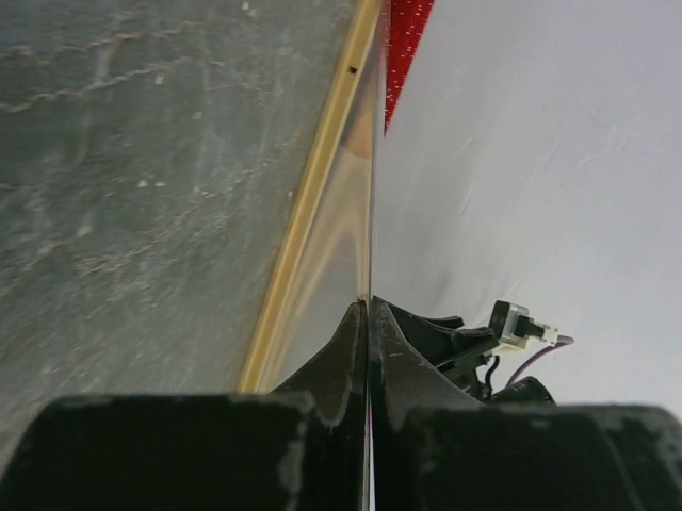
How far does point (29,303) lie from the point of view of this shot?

12.2 cm

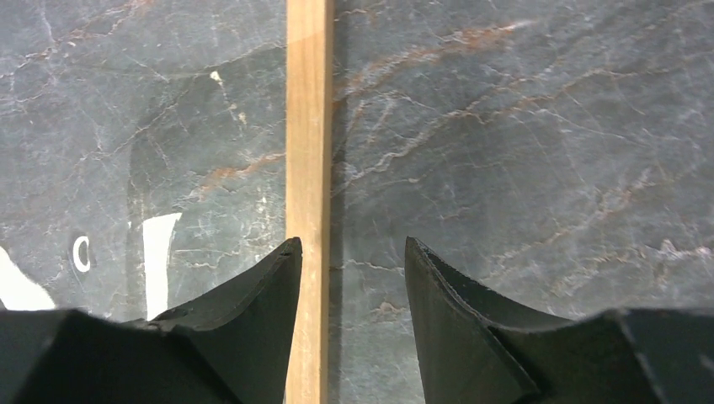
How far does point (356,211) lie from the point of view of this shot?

17.6 cm

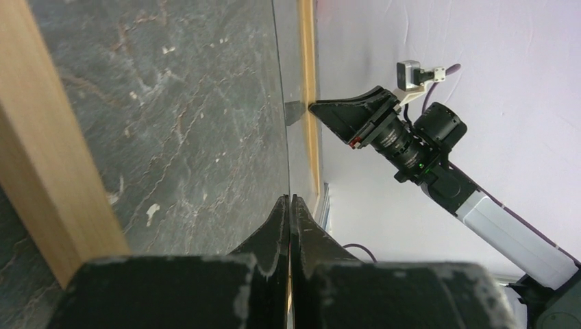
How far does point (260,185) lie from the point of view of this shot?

27.7 cm

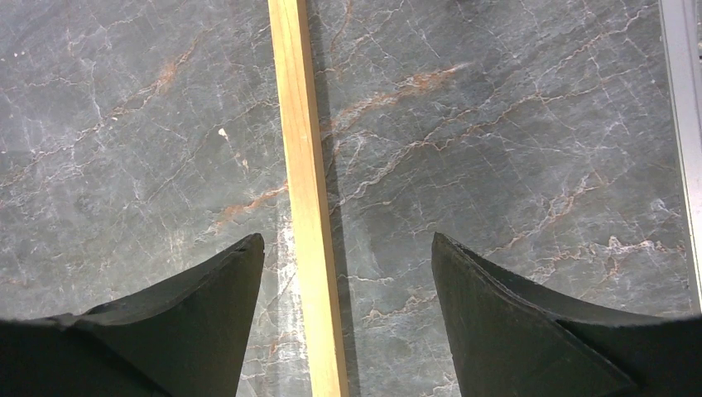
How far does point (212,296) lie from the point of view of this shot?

9.5 cm

